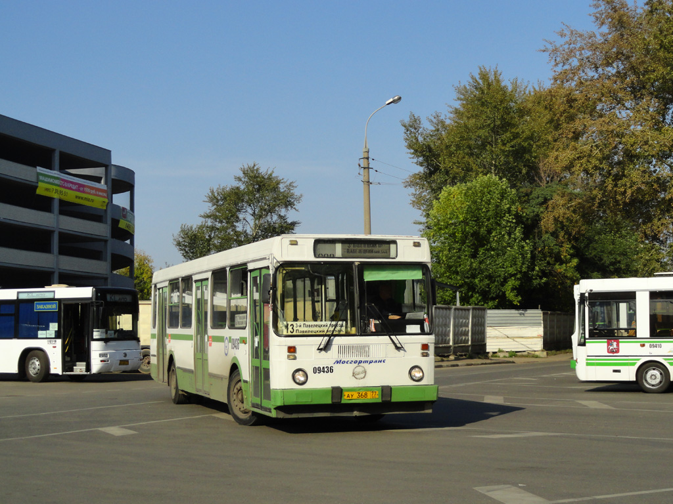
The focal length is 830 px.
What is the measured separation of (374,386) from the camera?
11.5m

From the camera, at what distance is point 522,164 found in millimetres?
56438

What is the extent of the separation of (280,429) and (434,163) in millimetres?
49185

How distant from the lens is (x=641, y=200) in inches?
1323

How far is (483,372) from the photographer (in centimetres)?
2888

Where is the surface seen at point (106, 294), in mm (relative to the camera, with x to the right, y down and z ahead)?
(-6944, 1278, 24969)

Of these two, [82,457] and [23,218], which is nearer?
[82,457]

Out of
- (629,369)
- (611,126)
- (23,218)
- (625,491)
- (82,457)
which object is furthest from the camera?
(23,218)

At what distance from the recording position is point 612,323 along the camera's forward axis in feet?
62.4

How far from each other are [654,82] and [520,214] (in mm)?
17957

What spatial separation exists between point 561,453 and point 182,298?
8.84m

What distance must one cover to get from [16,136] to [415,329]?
149ft

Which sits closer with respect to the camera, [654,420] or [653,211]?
[654,420]

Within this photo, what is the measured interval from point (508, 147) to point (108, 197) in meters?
29.2

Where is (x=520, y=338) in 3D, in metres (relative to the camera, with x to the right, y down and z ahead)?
(9.54, 4.49, 43.00)

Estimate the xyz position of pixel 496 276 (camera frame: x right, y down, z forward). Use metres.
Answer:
(9.46, 1.46, 48.94)

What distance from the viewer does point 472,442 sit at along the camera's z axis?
1055 centimetres

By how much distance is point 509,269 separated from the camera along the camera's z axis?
160 feet

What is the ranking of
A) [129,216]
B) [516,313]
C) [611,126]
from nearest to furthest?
[611,126]
[516,313]
[129,216]

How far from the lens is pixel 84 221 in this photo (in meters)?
58.6

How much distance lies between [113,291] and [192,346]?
10723 millimetres

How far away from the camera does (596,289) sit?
19.1 metres

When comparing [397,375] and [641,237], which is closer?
[397,375]
